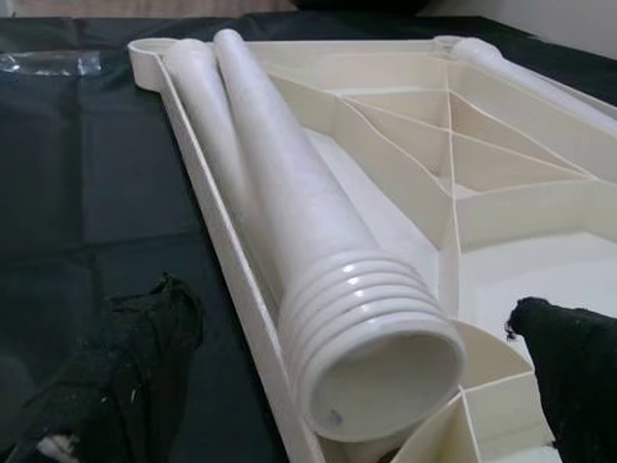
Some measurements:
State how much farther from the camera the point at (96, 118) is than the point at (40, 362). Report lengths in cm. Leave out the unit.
19.9
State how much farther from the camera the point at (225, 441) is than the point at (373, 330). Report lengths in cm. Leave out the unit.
5.6
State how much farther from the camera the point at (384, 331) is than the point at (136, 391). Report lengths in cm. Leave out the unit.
4.7
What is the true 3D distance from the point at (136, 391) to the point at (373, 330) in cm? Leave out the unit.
6.1
